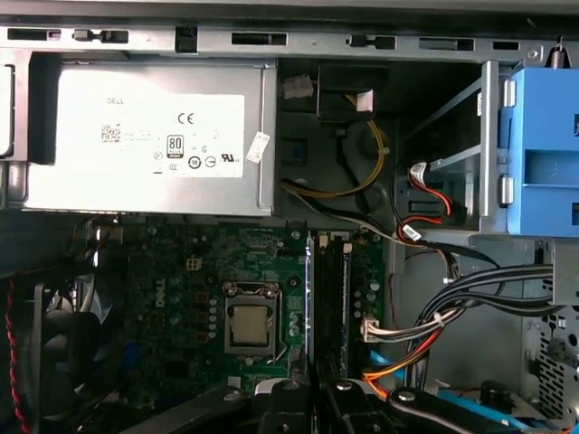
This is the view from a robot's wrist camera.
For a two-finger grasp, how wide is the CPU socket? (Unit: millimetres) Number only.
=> 46
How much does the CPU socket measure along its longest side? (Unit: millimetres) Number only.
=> 66
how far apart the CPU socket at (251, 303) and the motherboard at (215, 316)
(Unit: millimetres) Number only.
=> 36
